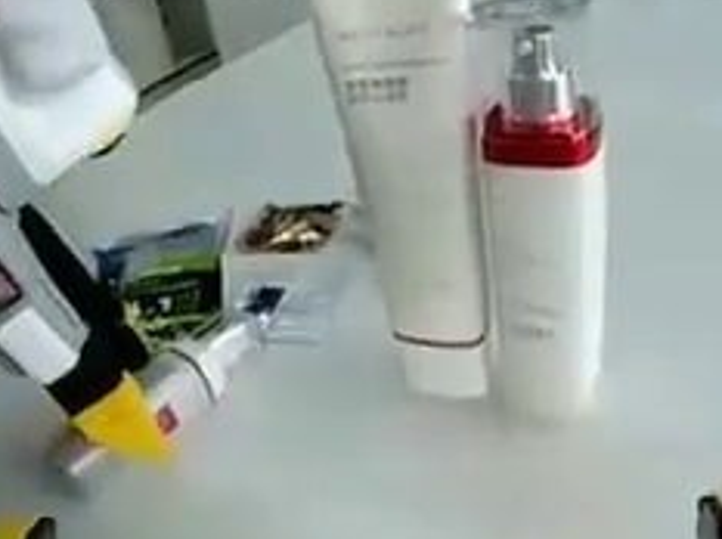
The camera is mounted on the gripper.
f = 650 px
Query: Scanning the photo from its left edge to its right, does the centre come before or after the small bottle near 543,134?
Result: before
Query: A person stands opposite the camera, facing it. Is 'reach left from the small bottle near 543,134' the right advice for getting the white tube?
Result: no
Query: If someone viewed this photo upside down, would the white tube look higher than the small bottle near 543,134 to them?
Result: no
